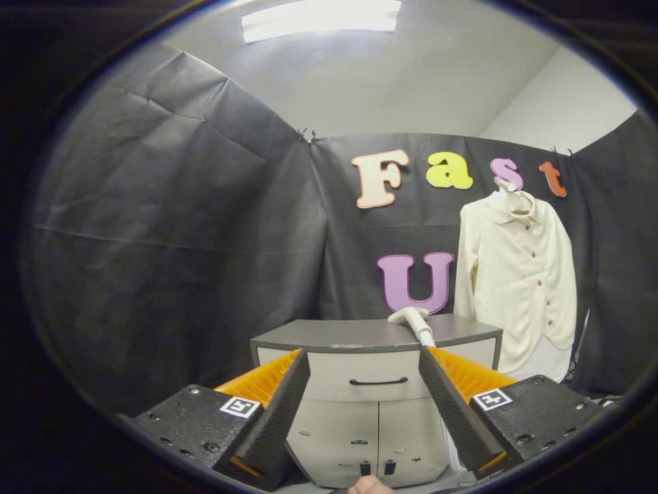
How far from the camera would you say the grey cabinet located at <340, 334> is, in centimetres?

46.7 cm

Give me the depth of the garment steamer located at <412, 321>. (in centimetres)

40.6 cm

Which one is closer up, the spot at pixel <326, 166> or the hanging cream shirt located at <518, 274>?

the hanging cream shirt located at <518, 274>

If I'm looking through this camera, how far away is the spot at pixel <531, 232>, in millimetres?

473 mm

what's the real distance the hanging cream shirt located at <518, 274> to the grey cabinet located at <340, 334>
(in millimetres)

512 mm

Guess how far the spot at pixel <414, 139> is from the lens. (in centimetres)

102.2 cm

